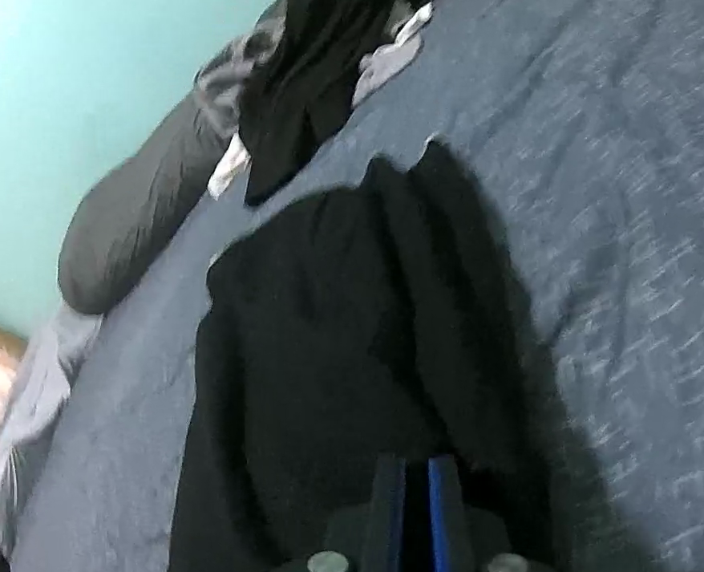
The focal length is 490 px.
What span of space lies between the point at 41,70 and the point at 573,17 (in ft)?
4.66

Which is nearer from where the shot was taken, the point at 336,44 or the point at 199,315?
the point at 199,315

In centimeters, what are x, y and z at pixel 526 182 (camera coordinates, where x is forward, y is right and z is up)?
(25.8, 9.5, 5.9)

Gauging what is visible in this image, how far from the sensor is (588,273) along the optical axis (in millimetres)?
191

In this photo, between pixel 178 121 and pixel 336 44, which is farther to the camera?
pixel 178 121

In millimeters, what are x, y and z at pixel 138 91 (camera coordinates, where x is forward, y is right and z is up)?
(1191, -591, 539)

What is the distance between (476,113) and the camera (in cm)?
34.9

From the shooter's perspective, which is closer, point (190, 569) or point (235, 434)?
point (190, 569)

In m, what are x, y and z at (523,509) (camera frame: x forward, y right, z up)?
(0.141, 0.055, -0.071)

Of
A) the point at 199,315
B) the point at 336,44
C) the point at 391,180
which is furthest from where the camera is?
the point at 336,44

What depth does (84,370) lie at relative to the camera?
3.919 feet

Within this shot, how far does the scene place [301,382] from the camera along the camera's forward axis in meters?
0.22

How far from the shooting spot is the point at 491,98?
13.59 inches

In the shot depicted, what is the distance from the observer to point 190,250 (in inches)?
33.56

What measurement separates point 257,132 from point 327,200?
0.51m

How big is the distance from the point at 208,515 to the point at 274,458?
44mm

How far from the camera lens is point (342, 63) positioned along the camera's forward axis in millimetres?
682

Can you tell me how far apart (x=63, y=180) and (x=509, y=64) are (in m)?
1.47

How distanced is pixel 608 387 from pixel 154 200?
42.47 inches

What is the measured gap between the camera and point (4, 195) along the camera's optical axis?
141.0cm

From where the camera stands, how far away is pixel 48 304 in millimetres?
1703

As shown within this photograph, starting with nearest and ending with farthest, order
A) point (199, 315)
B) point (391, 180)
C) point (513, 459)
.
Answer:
point (513, 459) < point (391, 180) < point (199, 315)

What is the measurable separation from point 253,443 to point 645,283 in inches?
7.25
